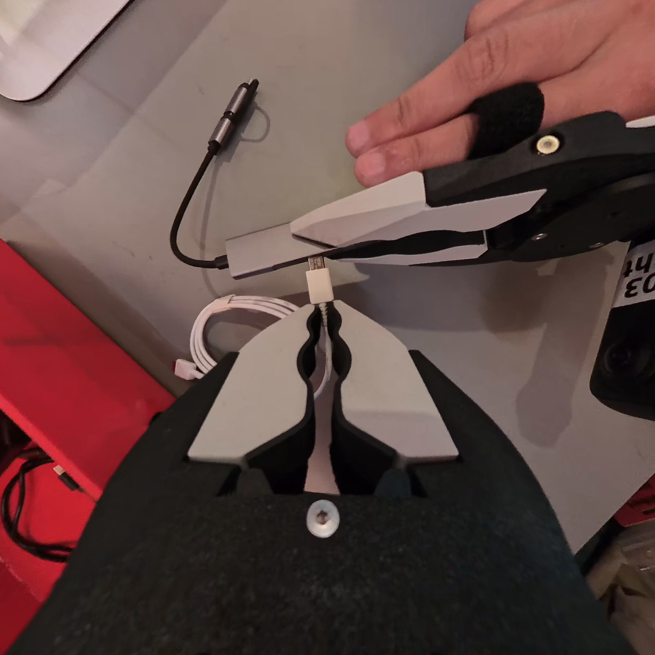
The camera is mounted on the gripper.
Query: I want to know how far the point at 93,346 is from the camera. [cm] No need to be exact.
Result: It's 19 centimetres away.
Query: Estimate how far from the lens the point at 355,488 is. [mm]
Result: 196 millimetres or so.
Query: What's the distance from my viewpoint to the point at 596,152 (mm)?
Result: The depth is 81 millimetres.
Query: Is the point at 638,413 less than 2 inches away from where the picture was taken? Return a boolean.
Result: false
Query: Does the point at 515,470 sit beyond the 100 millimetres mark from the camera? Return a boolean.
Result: false
